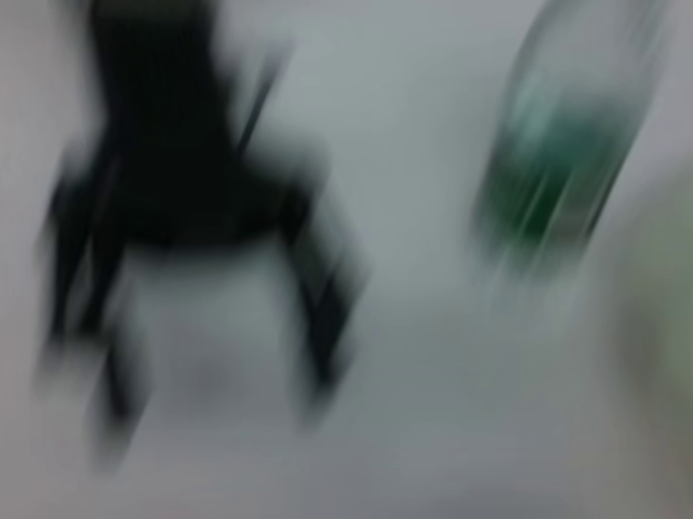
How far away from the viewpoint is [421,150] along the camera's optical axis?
0.525 meters

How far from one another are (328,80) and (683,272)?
9.43 inches

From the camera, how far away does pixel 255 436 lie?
0.399 metres

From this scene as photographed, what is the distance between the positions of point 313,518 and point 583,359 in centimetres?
15.3

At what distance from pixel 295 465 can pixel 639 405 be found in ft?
0.534

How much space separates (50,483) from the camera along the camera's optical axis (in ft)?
1.239

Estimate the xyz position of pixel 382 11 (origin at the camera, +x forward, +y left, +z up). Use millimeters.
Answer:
(608, -24, 167)

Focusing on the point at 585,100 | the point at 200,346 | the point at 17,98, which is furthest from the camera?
the point at 17,98

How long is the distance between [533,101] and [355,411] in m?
0.156

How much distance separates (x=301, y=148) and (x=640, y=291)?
0.683 feet

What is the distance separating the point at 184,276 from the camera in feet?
1.485

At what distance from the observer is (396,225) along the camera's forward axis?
486 mm

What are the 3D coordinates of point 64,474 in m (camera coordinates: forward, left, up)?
(0.381, 0.114, -0.087)

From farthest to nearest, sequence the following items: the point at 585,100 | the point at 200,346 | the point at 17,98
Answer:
the point at 17,98
the point at 200,346
the point at 585,100

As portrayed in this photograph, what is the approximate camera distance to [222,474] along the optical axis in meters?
0.386

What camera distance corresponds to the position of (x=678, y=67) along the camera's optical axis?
598mm

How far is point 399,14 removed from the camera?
0.608 meters

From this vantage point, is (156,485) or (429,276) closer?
(156,485)

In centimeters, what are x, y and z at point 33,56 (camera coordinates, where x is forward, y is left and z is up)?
(54.5, 18.3, 12.0)

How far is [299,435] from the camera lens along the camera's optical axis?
401 mm

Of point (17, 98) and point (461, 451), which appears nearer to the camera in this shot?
point (461, 451)

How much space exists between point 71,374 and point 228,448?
0.078 metres

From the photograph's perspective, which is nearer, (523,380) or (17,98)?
(523,380)
